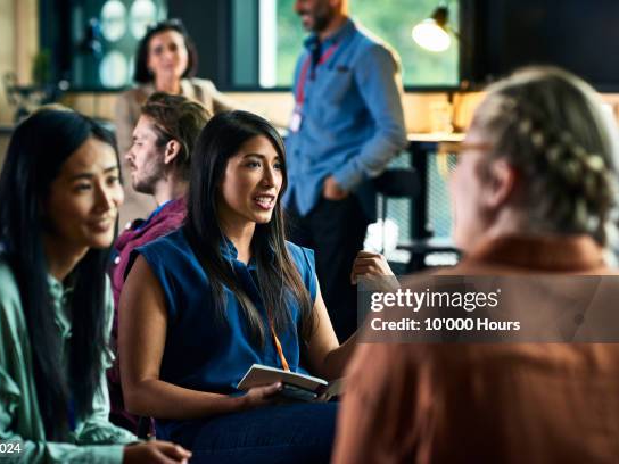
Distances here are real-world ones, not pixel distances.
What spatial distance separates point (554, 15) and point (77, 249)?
319 inches

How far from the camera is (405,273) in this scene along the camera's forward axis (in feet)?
33.9

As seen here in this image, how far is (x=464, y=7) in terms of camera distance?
38.1 ft

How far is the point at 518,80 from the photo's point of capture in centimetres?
199

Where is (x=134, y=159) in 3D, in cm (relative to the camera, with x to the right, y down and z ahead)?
(-47, -19, 531)

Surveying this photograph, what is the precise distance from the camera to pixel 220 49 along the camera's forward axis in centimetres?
1282

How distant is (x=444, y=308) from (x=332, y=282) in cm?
568

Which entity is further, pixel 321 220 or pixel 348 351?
pixel 321 220

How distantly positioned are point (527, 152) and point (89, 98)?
12167mm

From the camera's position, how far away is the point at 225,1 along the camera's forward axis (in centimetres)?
1282

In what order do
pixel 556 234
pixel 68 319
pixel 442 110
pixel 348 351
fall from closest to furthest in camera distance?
1. pixel 556 234
2. pixel 68 319
3. pixel 348 351
4. pixel 442 110

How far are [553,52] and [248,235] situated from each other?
690 cm

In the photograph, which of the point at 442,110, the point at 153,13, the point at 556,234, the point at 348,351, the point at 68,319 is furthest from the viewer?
the point at 153,13

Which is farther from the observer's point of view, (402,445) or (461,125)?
(461,125)

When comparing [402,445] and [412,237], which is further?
[412,237]

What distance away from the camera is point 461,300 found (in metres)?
2.28

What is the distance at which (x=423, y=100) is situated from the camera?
1190cm

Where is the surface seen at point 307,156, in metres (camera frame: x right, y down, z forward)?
(-0.01, -0.32, 8.33)

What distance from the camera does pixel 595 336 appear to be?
6.86ft

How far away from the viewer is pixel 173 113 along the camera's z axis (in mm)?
5283

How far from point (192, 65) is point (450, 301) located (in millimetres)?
6111

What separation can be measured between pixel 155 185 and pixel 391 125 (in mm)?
2772

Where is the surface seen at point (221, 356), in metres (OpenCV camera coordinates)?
(-0.17, 0.25, 3.88)
